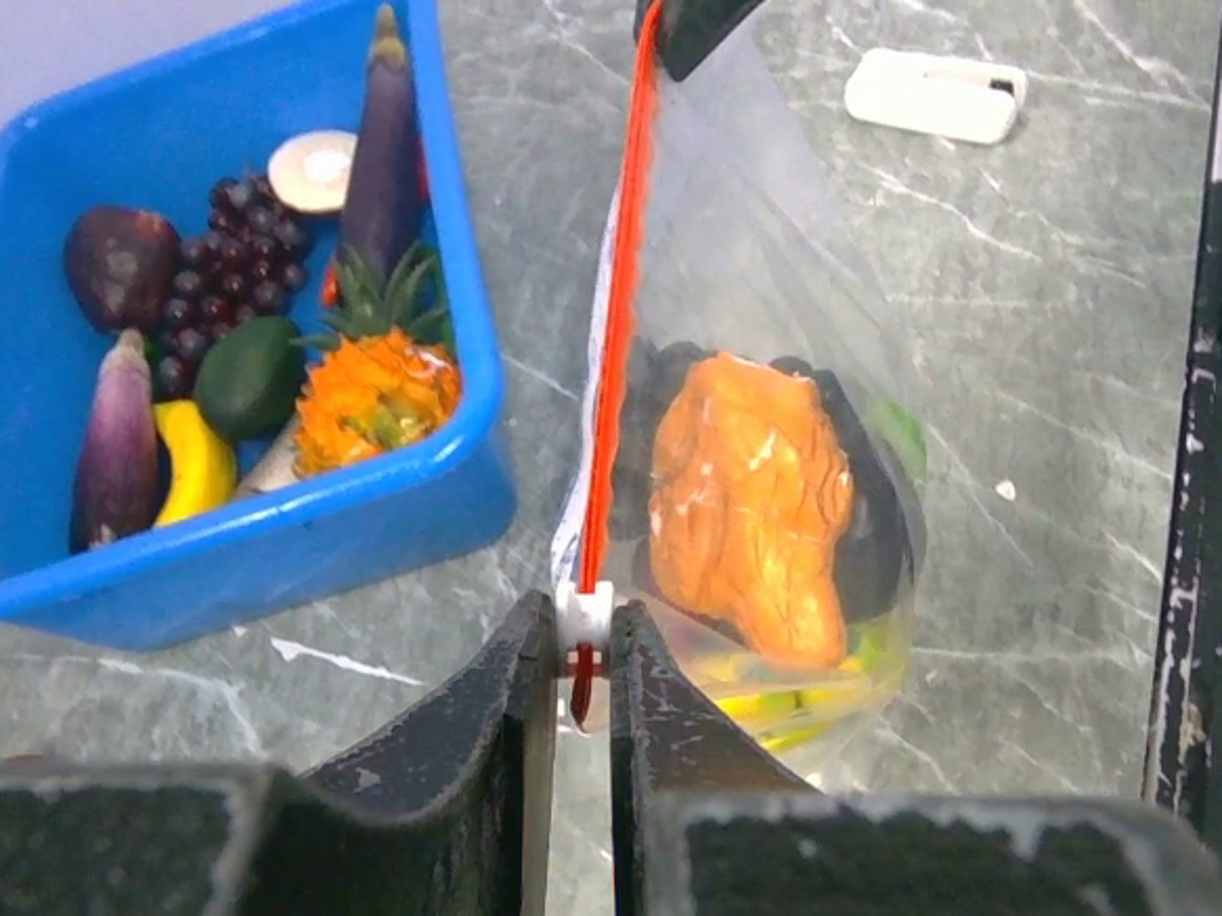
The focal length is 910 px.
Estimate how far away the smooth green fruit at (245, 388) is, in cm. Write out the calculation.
True size ≈ 7.5 cm
Edges: (209, 425), (298, 336)
Size in the image = √((298 − 209)² + (425 − 336)²) = 126 px
Depth = focal length × true size ÷ size in the image = 910 × 7.5 ÷ 126 = 54.2 cm
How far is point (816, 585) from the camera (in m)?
0.233
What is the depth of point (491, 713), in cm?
9.3
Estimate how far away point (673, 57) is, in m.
0.218
